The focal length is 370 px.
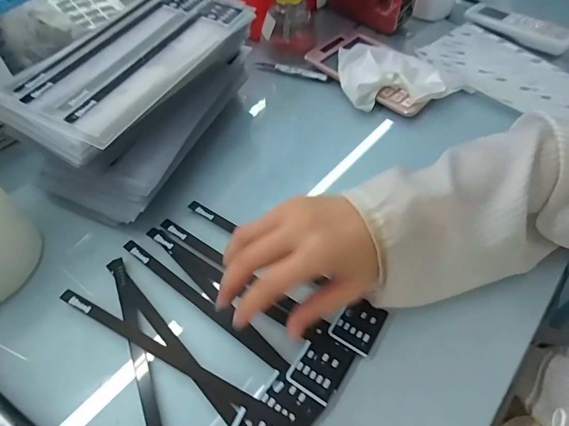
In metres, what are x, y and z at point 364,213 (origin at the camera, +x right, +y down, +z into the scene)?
(0.058, 0.001, 0.273)

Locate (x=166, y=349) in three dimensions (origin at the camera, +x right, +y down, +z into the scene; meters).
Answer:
(-0.097, 0.112, 0.306)

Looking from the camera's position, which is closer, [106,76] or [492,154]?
[492,154]

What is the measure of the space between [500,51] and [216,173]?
1.478ft

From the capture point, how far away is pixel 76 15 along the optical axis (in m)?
0.458

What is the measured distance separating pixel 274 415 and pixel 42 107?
12.37 inches

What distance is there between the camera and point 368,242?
0.260 m

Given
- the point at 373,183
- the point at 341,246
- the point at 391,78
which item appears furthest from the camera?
the point at 391,78

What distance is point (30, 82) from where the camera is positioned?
336 mm

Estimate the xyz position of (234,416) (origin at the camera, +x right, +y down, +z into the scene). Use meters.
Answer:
(-0.037, 0.151, 0.277)

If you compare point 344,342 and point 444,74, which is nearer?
point 344,342

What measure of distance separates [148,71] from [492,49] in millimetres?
490

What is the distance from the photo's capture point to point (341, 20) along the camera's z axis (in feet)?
2.029

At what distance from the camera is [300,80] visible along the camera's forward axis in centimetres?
52.2

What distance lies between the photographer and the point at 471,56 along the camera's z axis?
21.38 inches

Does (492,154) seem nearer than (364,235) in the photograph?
No

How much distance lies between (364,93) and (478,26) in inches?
10.62

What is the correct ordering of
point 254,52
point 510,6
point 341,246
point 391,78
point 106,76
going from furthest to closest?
point 510,6 → point 254,52 → point 391,78 → point 106,76 → point 341,246

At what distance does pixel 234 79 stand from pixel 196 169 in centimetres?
13.8

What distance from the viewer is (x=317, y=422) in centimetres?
27.7

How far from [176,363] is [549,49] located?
636 mm

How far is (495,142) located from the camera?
315 mm

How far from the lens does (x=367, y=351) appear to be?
30.6 centimetres
